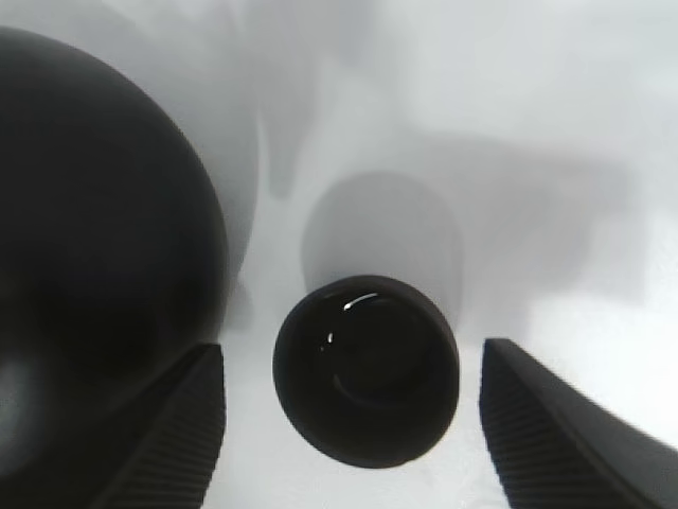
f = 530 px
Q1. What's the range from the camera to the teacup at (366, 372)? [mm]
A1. 158 millimetres

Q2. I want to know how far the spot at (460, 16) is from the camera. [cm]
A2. 14.9 centimetres

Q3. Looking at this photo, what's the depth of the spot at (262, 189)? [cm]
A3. 17.3 centimetres

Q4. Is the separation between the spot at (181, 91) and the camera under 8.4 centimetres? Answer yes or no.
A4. no

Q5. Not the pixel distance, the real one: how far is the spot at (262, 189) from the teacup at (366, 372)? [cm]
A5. 6.7 centimetres

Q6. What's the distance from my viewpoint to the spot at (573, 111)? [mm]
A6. 143 millimetres

